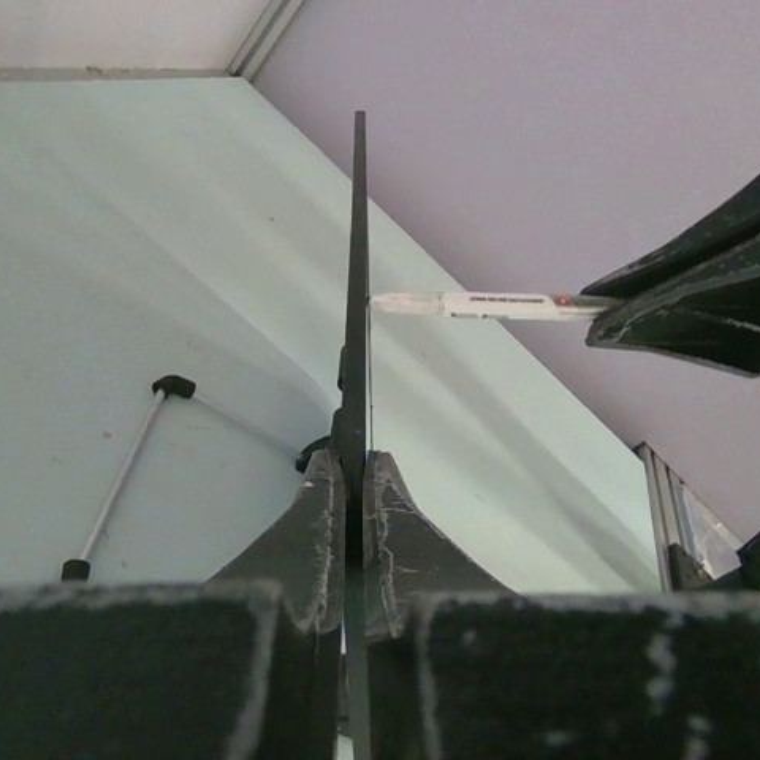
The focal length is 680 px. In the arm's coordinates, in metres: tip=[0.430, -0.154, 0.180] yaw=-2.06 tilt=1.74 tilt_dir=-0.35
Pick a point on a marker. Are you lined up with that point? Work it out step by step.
Marker: at (532, 307)
Going straight down, the gripper lands: below the image
Gap right in the image ≈ 0.080 m
Gap up in the image ≈ 0.134 m
Image right, in the arm's axes = (cos(yaw), sin(yaw)) = (cos(-2.06), sin(-2.06)) = (-0.470, -0.883)
Image up, in the arm's axes = (-sin(yaw), cos(yaw)) = (0.883, -0.470)
Move = gap right * image right + gap up * image up = 0.080 * (-0.470, -0.883) + 0.134 * (0.883, -0.470) = (0.081, -0.134) m
Target = tip + move = (0.430, -0.154) + (0.081, -0.134) = (0.511, -0.288) m
Length of the move = sqrt(0.081^2 + (-0.134)^2) = 0.157 m
Lined up (within 0.02 m)? 0.157 >= 0.02, so no
